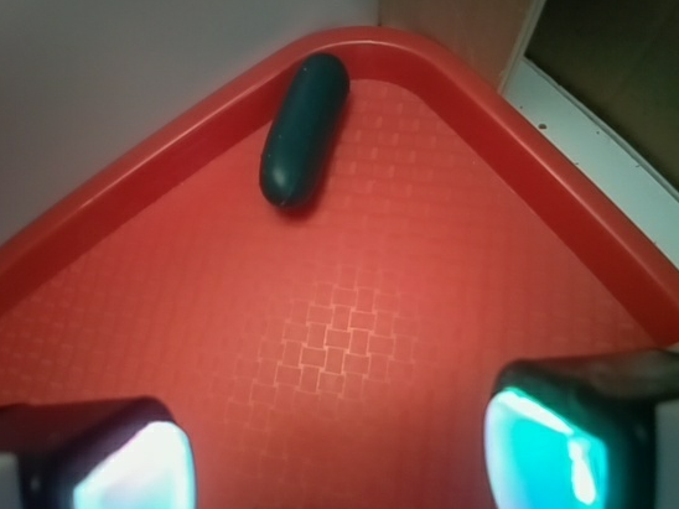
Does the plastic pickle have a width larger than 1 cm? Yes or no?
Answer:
yes
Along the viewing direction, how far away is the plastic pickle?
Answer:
15.9 cm
